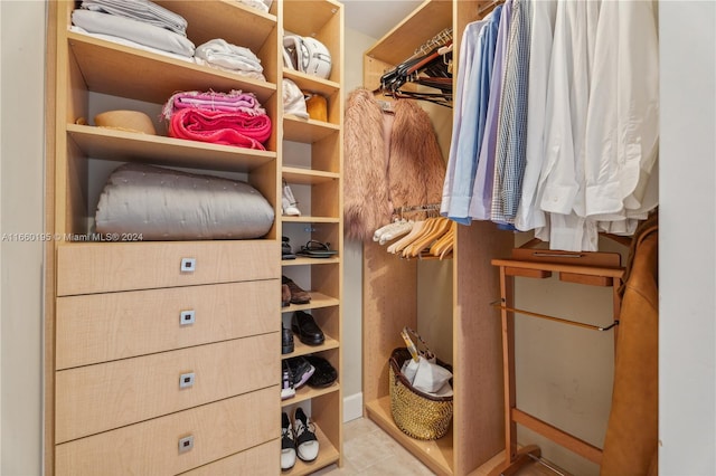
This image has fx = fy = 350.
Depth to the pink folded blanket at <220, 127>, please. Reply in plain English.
Seen from the camera, the pink folded blanket at <220, 127> lies at a depth of 46.5 inches.
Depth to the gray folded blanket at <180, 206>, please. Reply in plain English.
The camera sees the gray folded blanket at <180, 206> at a depth of 42.2 inches.
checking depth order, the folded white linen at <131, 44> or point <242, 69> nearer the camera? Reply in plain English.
Of the folded white linen at <131, 44> and point <242, 69>, the camera is closer to the folded white linen at <131, 44>.
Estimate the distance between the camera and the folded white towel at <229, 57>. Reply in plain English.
The z-distance from the camera to the folded white towel at <229, 57> is 46.2 inches.
